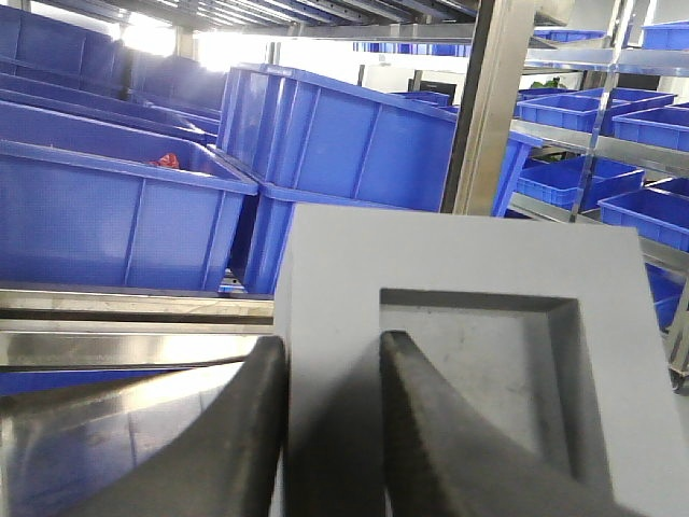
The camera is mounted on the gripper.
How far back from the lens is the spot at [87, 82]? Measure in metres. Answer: Its depth is about 1.825 metres.
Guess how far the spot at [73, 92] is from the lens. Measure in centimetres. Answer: I'd estimate 125.8 centimetres.
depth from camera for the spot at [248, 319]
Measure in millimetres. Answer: 708 millimetres or so.
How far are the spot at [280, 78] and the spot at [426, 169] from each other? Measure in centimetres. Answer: Looks like 26.4 centimetres.
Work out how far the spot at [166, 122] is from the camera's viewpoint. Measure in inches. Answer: I'd estimate 51.9 inches.
